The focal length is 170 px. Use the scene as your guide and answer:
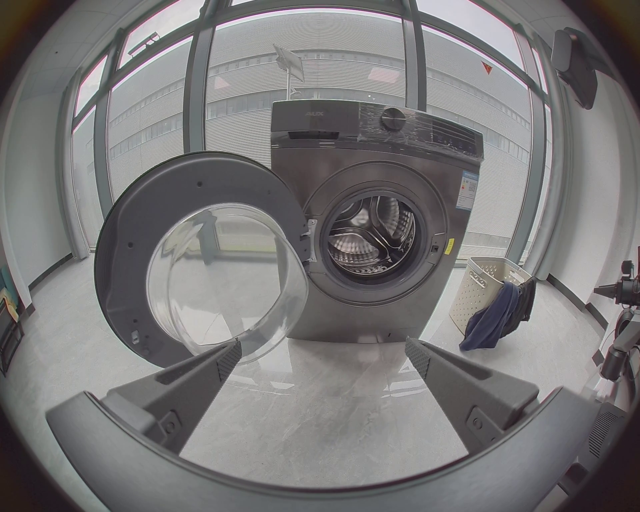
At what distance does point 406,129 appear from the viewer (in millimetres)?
330

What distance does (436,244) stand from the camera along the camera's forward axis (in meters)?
0.47

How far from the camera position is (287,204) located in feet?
1.17

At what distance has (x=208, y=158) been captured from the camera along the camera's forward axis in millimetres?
211

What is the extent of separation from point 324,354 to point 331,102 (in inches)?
33.02

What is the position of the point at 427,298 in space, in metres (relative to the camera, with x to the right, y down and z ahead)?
(0.398, 0.157, 0.560)

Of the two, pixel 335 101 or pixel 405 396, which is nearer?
pixel 335 101

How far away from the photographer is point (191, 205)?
213 mm

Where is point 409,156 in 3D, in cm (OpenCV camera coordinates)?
(22.4, -24.8, 36.3)

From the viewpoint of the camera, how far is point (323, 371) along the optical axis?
1.917 ft

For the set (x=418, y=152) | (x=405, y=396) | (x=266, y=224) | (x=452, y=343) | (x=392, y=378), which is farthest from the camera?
(x=452, y=343)

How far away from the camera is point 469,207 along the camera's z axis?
0.40 meters

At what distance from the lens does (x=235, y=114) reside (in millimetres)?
918

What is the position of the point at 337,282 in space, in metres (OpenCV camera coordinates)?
(0.060, 0.086, 0.554)

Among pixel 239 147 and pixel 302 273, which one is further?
pixel 239 147

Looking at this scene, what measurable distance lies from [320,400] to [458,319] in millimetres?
786

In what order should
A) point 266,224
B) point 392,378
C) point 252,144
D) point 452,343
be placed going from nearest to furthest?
point 266,224 < point 392,378 < point 452,343 < point 252,144

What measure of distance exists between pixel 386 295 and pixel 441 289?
0.701 ft

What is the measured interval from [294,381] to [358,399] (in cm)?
23.6

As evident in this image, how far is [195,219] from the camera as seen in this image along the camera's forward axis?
0.736 ft

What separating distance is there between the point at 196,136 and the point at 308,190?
115.7 cm

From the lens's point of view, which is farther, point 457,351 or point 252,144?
point 252,144

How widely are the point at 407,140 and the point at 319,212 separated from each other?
292 mm
